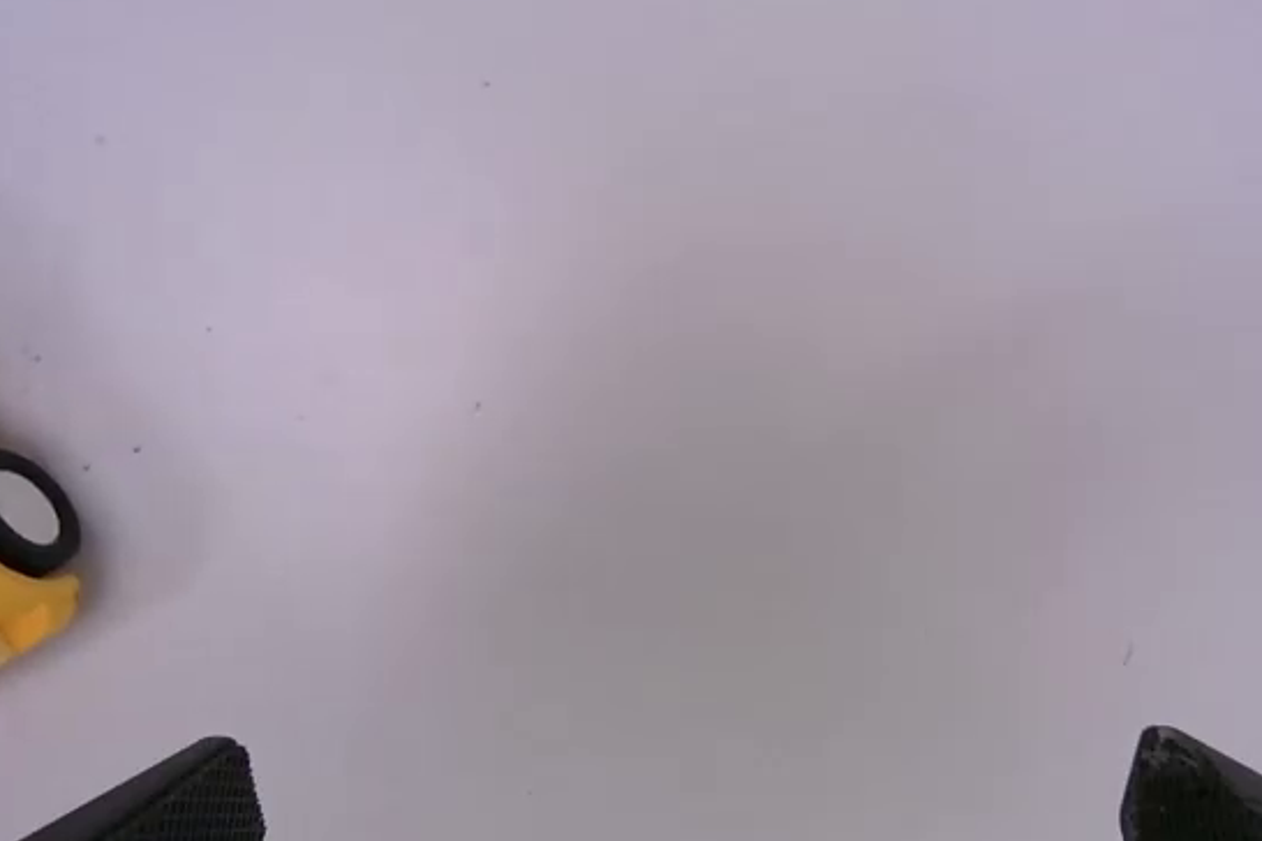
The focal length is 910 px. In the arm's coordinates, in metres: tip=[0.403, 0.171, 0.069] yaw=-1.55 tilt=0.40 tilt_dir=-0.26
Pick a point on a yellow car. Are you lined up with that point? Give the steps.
Yellow car: at (10, 523)
Going straight down, the gripper lands at: (635, 582)
Error right in the image: about -0.118 m
Error up in the image: about 0.019 m
Image right, in the arm's axes = (cos(yaw), sin(yaw)) = (cos(-1.55), sin(-1.55)) = (0.021, -1.000)
Image up, in the arm's axes = (-sin(yaw), cos(yaw)) = (1.000, 0.021)
Move = error right * image right + error up * image up = -0.118 * (0.021, -1.000) + 0.019 * (1.000, 0.021) = (0.017, 0.118) m
New position = tip + move = (0.403, 0.171) + (0.017, 0.118) = (0.420, 0.289) m
Length of the move = sqrt(0.017^2 + 0.118^2) = 0.119 m
Lined up (within 0.02 m)? 0.119 >= 0.02, so no
